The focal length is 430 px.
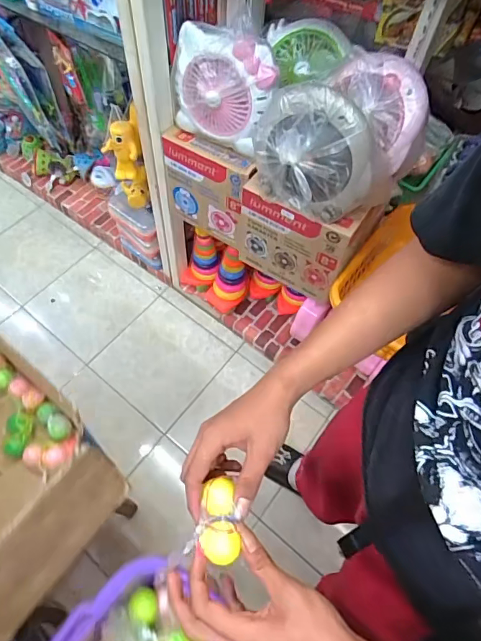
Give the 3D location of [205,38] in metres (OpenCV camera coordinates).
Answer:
(-0.075, -0.597, 0.851)

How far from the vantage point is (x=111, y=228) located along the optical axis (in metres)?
1.729

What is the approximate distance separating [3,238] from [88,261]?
0.370 metres

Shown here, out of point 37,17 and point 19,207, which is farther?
point 19,207

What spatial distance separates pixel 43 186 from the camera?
72.19 inches

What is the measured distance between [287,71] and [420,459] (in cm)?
94.9

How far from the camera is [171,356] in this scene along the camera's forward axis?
1.589 meters

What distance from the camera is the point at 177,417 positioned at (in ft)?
4.908

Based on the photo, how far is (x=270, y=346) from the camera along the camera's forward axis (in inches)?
61.82

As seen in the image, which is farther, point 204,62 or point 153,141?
point 153,141

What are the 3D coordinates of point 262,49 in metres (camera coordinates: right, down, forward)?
(0.044, -0.549, 0.825)

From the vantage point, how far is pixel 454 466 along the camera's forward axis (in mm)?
392

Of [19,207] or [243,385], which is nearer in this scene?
[243,385]

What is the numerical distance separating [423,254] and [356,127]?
0.413 meters

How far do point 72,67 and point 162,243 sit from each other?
2.030ft

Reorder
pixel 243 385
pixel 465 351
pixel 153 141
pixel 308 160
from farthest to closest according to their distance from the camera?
pixel 243 385 > pixel 153 141 > pixel 308 160 > pixel 465 351

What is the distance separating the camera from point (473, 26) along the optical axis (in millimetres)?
927

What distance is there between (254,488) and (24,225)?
174.0cm

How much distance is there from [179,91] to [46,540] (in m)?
0.941

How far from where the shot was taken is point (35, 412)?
0.787 metres

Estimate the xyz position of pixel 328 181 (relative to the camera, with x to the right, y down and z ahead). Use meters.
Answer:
(0.173, -0.278, 0.840)

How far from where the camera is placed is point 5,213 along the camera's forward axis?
1.959 m

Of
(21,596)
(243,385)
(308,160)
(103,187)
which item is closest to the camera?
(21,596)
